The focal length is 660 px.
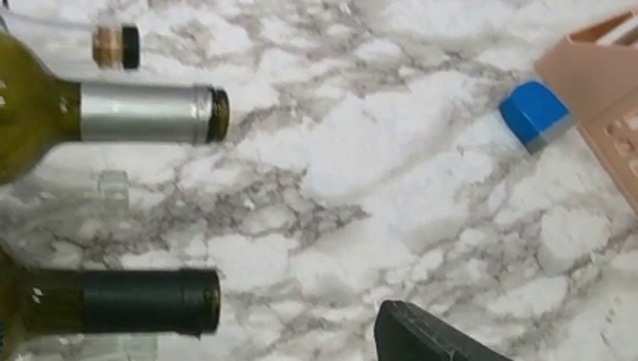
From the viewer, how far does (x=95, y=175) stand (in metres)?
0.436

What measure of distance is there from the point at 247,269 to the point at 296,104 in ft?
0.464

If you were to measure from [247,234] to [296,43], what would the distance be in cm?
17.2

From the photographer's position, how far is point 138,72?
48.2cm

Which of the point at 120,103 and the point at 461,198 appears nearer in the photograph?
the point at 120,103

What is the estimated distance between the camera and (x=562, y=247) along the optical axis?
0.546 meters

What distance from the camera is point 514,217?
0.542 m

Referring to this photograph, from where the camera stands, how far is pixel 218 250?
0.444 m

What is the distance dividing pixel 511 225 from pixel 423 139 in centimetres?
9.5

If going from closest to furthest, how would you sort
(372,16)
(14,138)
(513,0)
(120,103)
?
(14,138) → (120,103) → (372,16) → (513,0)

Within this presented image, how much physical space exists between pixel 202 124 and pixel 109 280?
0.282 feet

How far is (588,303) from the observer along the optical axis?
0.531 metres

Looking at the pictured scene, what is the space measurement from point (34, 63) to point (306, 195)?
0.247 meters

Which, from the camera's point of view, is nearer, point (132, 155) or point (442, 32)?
point (132, 155)

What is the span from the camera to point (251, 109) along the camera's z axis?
502mm

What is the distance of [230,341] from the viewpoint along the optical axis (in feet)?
1.380

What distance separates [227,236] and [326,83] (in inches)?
6.20

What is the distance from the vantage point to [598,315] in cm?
53.0

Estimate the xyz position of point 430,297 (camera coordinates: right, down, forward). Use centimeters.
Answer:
(7.8, 8.4, 48.6)

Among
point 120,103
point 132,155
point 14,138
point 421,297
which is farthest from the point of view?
point 421,297

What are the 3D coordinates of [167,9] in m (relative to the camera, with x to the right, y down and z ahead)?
(-0.119, -0.133, 0.514)

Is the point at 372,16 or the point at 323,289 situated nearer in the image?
the point at 323,289

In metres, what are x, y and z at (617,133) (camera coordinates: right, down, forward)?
(0.237, -0.036, 0.579)
